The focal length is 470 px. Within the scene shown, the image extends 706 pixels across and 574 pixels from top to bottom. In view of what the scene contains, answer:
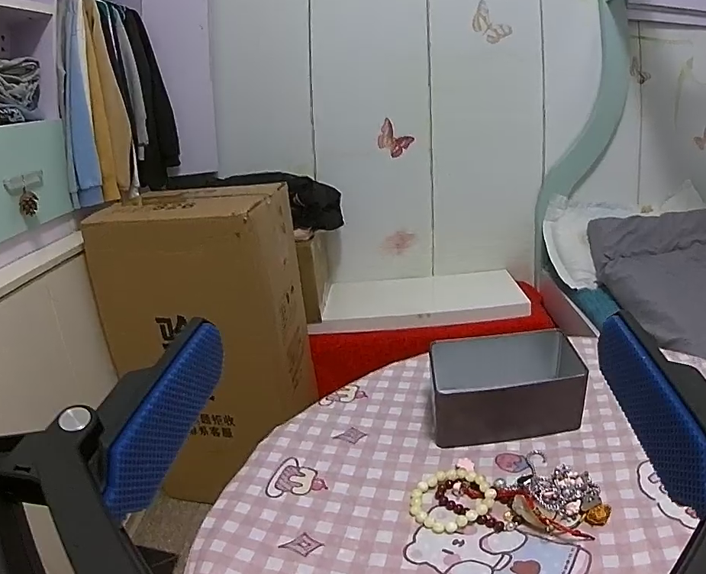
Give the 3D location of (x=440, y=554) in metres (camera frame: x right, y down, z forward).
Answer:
(0.056, 0.205, 0.310)

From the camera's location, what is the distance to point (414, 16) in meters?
1.342

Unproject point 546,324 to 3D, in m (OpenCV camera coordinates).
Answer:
(0.571, 0.130, 1.341)

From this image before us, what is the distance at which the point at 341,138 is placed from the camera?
4.972 ft

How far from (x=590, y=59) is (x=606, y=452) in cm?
146.3

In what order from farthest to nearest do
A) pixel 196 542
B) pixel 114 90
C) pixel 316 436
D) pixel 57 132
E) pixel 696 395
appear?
1. pixel 114 90
2. pixel 57 132
3. pixel 316 436
4. pixel 196 542
5. pixel 696 395

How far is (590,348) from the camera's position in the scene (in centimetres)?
53.4

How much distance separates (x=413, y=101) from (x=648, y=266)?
90.9 centimetres

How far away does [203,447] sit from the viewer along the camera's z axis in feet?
3.722

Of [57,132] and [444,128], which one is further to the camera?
[444,128]

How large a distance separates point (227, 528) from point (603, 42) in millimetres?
1690

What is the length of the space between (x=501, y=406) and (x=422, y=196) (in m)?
1.247

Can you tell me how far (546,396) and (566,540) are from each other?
0.142m

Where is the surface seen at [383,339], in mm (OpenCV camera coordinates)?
(86, 152, 1371)

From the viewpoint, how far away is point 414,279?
165.8 centimetres

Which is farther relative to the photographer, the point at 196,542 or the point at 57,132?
the point at 57,132

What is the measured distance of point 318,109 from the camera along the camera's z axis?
148.3 cm

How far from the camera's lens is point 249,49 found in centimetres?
141.8

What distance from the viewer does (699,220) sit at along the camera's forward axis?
3.983 ft

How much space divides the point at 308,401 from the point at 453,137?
0.957 m

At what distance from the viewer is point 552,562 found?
0.280m

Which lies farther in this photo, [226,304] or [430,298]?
[430,298]

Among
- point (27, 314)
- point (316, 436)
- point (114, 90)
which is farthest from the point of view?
point (114, 90)
